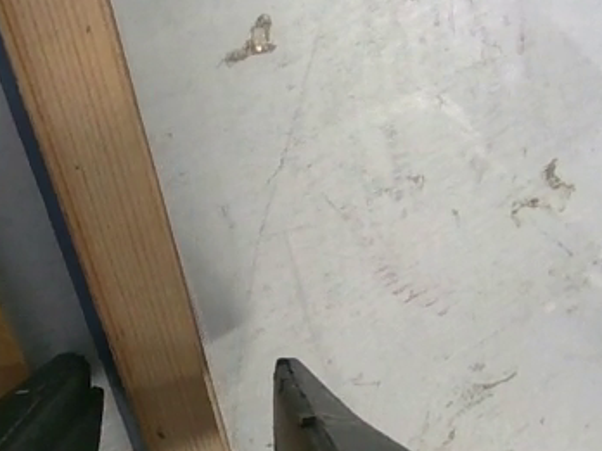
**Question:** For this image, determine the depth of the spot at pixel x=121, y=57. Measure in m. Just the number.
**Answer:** 0.122

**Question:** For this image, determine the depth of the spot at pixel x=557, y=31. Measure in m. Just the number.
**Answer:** 0.182

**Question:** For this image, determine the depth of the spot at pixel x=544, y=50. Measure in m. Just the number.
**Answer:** 0.183

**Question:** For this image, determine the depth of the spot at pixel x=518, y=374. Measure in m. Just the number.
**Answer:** 0.224

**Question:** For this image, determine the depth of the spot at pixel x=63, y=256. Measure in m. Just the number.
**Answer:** 0.132

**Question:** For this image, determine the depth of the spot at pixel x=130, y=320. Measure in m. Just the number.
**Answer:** 0.137

